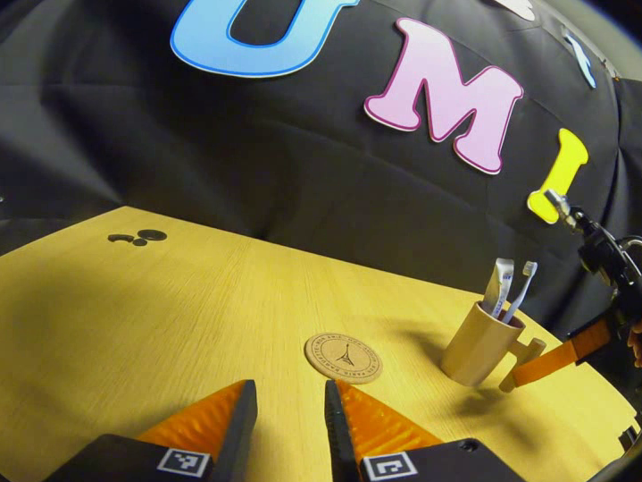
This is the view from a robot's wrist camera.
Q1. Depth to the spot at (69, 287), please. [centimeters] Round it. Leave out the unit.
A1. 21

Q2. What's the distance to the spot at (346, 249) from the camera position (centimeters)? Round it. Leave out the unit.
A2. 62

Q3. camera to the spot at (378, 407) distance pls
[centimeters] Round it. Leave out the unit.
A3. 11

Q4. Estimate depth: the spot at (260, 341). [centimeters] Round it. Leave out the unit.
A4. 26

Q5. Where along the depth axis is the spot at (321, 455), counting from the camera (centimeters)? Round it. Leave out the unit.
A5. 14

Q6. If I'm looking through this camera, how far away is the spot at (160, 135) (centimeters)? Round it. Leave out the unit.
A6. 44

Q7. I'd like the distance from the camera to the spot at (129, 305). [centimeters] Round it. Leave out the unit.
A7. 23

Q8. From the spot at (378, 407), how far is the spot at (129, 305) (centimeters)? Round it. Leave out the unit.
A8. 25

